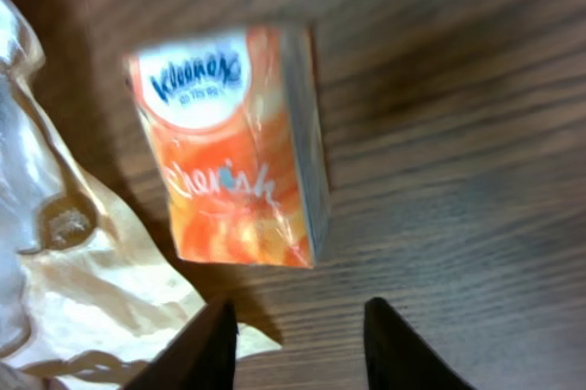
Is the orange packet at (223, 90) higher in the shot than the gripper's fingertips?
Yes
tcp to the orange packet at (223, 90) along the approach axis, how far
3.1 centimeters
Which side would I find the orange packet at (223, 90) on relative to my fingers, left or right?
Left
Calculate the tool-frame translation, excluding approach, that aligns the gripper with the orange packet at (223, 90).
Left 2.3 centimeters; up 4.9 centimeters
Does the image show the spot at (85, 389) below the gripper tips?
Yes
